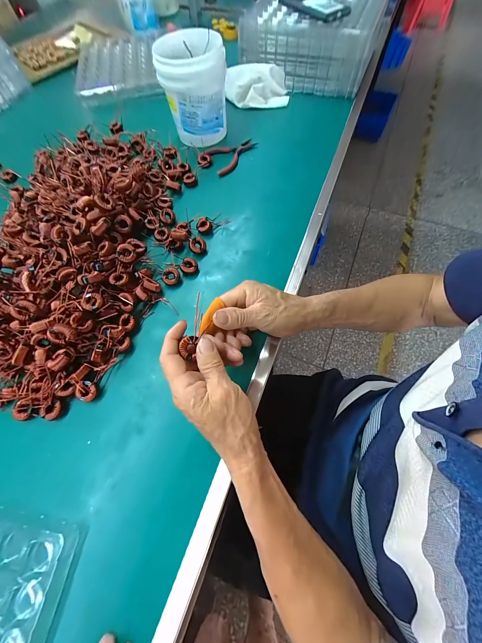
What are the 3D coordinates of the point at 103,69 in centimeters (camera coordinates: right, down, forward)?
(-34.5, -63.2, 62.0)

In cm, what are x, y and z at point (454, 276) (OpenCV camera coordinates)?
(24.9, -5.3, 28.9)

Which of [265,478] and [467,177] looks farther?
[467,177]

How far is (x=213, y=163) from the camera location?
50.3 centimetres

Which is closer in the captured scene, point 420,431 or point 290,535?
point 420,431

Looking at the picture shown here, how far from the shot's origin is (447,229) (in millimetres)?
1287

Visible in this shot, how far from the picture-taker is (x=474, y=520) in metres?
0.139

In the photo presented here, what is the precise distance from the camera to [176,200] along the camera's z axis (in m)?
0.477

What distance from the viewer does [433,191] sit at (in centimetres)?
144.4

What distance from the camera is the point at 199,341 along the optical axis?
24.4 cm

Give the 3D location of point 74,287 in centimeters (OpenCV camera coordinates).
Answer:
(-22.0, -4.4, 32.7)

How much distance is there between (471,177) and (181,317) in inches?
79.32

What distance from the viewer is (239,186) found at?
500 mm

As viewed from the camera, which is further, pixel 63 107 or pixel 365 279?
pixel 365 279

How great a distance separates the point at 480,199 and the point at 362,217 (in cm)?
68.8

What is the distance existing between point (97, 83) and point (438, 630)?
1011 millimetres

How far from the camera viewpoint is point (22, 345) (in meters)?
0.301

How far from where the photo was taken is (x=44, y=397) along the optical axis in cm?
30.3

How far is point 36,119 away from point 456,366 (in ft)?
3.540

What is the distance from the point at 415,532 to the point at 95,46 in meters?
1.120

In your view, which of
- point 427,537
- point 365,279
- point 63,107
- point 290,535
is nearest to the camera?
point 427,537

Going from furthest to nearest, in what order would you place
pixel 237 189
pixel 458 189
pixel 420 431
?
pixel 458 189 > pixel 237 189 > pixel 420 431
